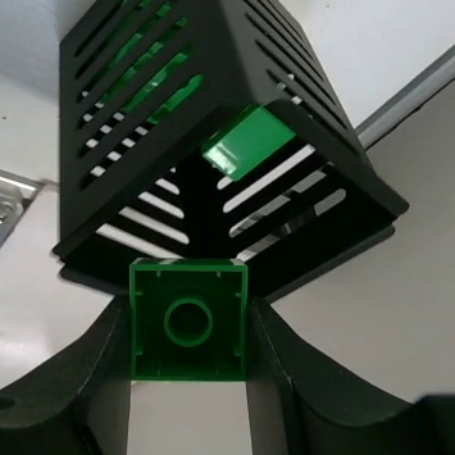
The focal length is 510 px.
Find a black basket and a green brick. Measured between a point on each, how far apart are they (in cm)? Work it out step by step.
Black basket: pixel (185, 45), depth ≈ 13.5 cm
Green brick: pixel (187, 304), depth ≈ 14.1 cm
Gap in the image plane ≈ 7.0 cm
Depth gap = 14.1 - 13.5 = 0.6 cm
Straight-line distance = sqrt(gap in the image plane^2 + depth gap^2) = sqrt(7.0^2 + 0.6^2) = 7.0 cm
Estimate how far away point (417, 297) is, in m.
0.302
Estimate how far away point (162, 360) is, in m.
0.137
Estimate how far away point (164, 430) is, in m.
0.458
